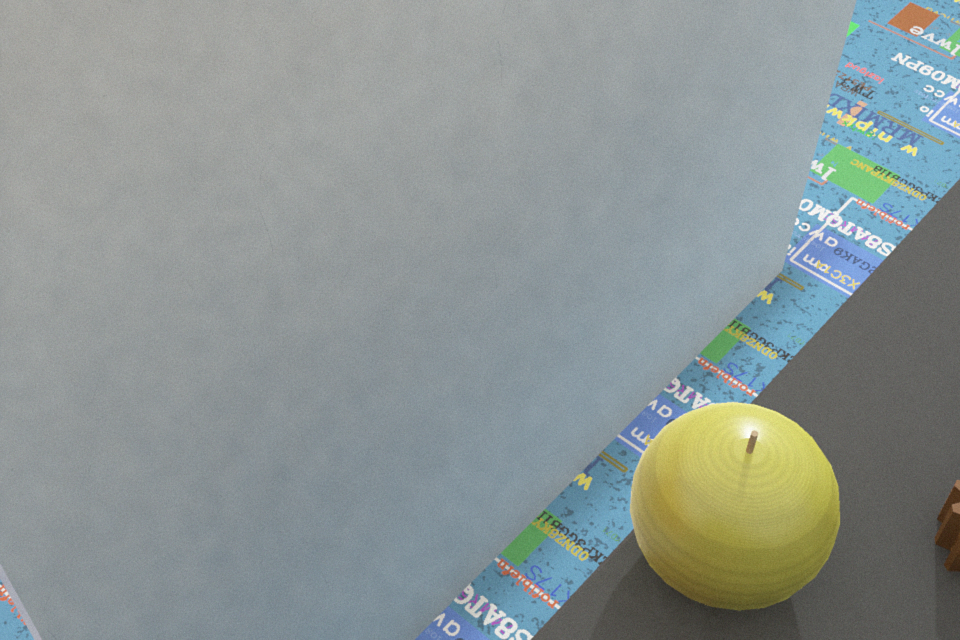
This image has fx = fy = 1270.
Quick one: depth of point (x=773, y=571)?
(A) 29.7 centimeters
(B) 42.4 centimeters
(C) 60.8 centimeters
(B) 42.4 centimeters
Determine the distance from point (x=662, y=571) to point (x=779, y=534).
(A) 4.5 centimeters
(B) 1.7 centimeters
(C) 7.4 centimeters
(D) 2.8 centimeters
(A) 4.5 centimeters
Looking at this photo, what's the depth of point (x=703, y=410)?
(A) 29.5 centimeters
(B) 106.7 centimeters
(C) 69.5 centimeters
(D) 45.3 centimeters
(D) 45.3 centimeters
Can you estimate how far point (x=703, y=410) is from point (x=773, y=571)?
(A) 2.9 centimeters
(B) 1.4 centimeters
(C) 6.2 centimeters
(C) 6.2 centimeters
What is the depth value of point (x=513, y=389)?
(A) 221.4 centimeters
(B) 123.5 centimeters
(B) 123.5 centimeters
I want to know how far point (x=817, y=527) is from the camera.
(A) 19.5 centimeters
(B) 42.7 centimeters
(B) 42.7 centimeters
Say the depth of point (x=779, y=534).
(A) 42.1 centimeters
(B) 19.4 centimeters
(C) 198.4 centimeters
(D) 91.4 centimeters
(A) 42.1 centimeters
Depth to point (x=662, y=571), please.
(A) 44.3 centimeters
(B) 13.4 centimeters
(C) 24.4 centimeters
(D) 7.4 centimeters
(A) 44.3 centimeters
